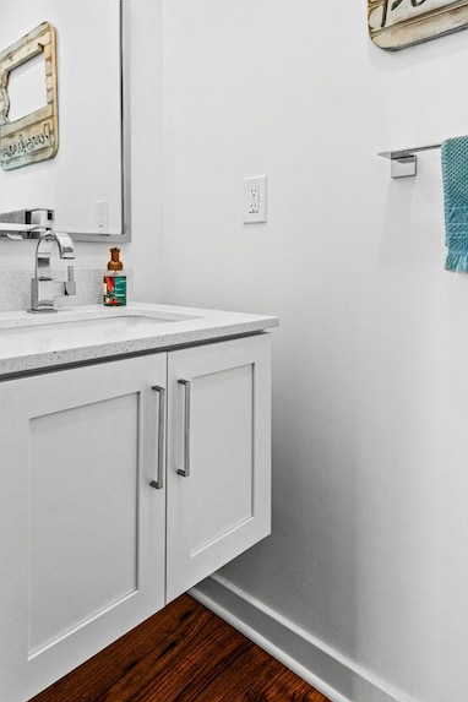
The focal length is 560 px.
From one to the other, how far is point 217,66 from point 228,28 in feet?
0.33

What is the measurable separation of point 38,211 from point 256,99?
62 cm

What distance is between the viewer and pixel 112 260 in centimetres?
150

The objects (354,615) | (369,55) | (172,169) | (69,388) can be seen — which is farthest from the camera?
(172,169)

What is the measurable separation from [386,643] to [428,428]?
1.56ft

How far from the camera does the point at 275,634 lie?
1.51 meters

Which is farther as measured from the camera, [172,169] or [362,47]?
[172,169]

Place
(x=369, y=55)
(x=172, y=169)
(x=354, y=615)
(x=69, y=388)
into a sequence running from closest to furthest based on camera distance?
(x=69, y=388)
(x=369, y=55)
(x=354, y=615)
(x=172, y=169)

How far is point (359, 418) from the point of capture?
4.17ft

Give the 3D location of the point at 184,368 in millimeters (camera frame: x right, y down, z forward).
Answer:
(-93, 26, 1049)

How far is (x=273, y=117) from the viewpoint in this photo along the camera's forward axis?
4.33 feet

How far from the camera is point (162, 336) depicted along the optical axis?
997 mm

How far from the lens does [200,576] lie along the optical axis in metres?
1.17

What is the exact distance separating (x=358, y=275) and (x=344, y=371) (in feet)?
0.72

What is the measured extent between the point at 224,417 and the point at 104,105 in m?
0.93

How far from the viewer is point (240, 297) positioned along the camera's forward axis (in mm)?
1482

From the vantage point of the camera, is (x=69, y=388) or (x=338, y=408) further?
(x=338, y=408)

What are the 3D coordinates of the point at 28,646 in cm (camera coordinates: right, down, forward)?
(-30, 42, 89)

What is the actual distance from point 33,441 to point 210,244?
845 millimetres

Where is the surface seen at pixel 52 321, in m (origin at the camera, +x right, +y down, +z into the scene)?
(-0.42, -0.07, 1.27)

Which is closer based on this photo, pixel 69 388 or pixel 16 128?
pixel 69 388

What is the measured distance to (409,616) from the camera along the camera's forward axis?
4.09 ft

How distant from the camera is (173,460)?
105 cm
